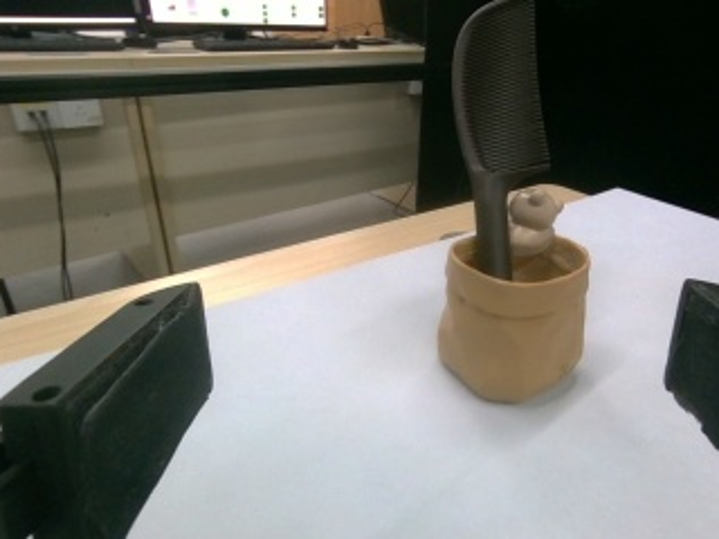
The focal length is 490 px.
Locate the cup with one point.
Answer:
[513,326]

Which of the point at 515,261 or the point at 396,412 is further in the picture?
the point at 515,261

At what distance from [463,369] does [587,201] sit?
0.37 metres

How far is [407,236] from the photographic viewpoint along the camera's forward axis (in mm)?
509

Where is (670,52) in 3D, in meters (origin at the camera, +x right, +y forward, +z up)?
(0.599, 0.896, 0.417)

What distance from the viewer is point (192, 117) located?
52.74 inches

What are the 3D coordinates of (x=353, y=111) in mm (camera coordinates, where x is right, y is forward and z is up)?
(-16, 1607, 520)

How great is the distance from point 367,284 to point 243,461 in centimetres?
17.6

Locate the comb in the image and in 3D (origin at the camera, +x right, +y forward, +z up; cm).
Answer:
(497, 111), at (7.7, 26.7, 8.8)

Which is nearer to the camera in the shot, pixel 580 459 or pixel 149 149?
pixel 580 459

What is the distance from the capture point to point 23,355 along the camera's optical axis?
13.29 inches

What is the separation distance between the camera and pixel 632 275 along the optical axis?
0.39 m

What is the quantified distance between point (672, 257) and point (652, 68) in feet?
2.32

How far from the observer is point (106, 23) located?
141.1 cm

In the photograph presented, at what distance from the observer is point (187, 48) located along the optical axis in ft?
4.61

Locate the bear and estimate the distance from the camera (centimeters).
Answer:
[529, 221], 26.7 centimeters

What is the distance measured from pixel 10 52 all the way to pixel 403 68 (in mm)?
917

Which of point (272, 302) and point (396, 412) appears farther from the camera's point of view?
point (272, 302)

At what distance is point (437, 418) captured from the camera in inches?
10.06

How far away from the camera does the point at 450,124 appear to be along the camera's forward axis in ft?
4.40
